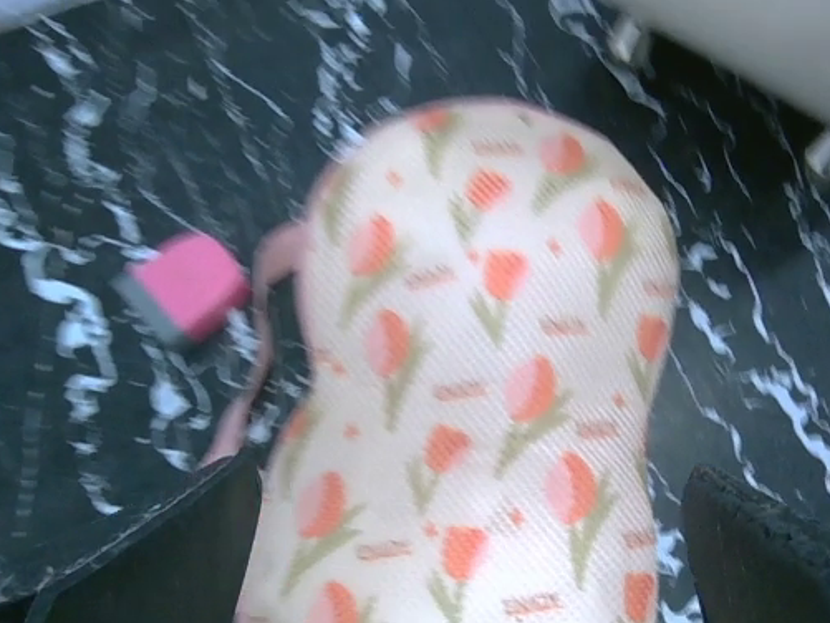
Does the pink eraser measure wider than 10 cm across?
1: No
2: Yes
1
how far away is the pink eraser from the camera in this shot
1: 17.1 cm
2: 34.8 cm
2
